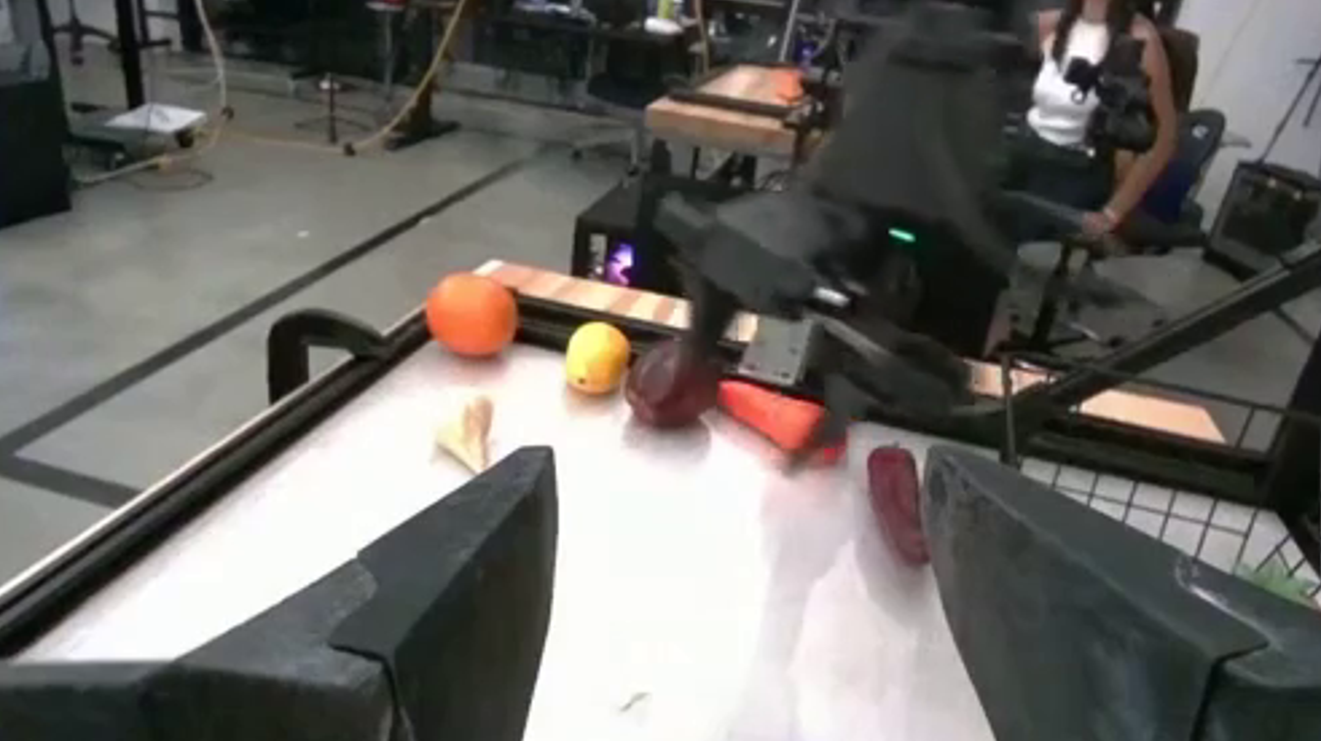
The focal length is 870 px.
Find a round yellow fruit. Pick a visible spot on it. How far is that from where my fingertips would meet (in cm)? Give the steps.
Where the fingertips would meet: pixel (742, 490), depth ≈ 11.0 cm
Round yellow fruit: pixel (594, 366), depth ≈ 71.1 cm
Forward = object depth - fingertip depth = 71.1 - 11.0 = 60.1 cm
Right of the fingertips ≈ -6.4 cm
Down from the fingertips ≈ 0.4 cm
Total distance = sqrt(forward^2 + right^2 + down^2) = sqrt(60.1^2 + (-6.4)^2 + 0.4^2) = 60.4 cm
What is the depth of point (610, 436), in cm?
67.2
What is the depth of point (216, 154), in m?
4.081
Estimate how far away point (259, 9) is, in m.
4.815
